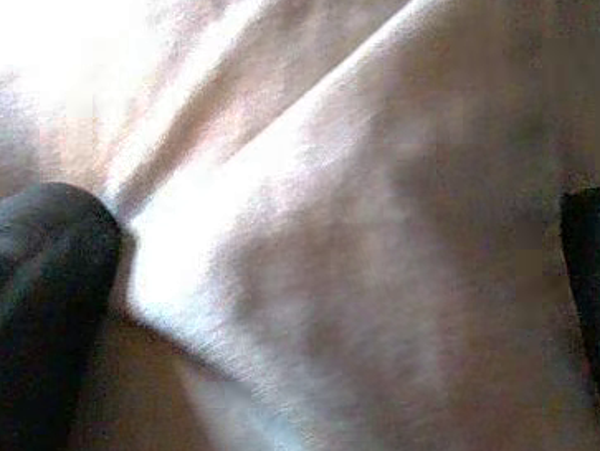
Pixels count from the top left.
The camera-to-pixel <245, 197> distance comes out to 3.1in.
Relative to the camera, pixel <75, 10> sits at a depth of 3.8in.
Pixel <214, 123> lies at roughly 3.4in from the camera.
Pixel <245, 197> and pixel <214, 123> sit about 0.5in from each other.
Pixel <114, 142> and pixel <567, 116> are 2.5in apart.
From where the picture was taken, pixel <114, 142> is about 3.6in away.
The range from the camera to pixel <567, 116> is 3.8in.
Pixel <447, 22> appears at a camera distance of 3.2in.
